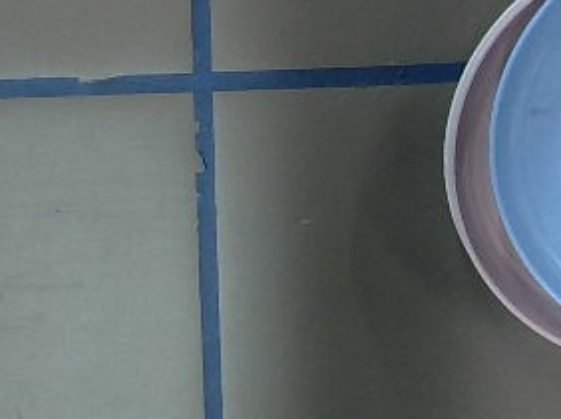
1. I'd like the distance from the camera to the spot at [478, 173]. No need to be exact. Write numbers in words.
Eighteen inches
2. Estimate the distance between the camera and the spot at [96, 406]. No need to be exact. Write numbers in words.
Twenty inches
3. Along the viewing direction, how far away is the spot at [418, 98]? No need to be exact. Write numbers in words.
Nineteen inches
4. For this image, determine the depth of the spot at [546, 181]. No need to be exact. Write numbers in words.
Seventeen inches
